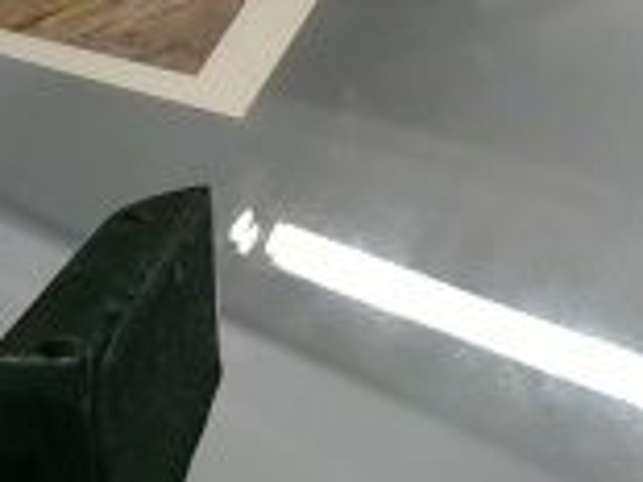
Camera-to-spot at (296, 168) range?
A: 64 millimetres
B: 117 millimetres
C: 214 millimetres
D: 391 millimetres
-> C
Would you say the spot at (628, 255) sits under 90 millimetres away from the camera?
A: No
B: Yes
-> A
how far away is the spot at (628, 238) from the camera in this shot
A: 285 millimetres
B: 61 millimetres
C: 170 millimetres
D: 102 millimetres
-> C
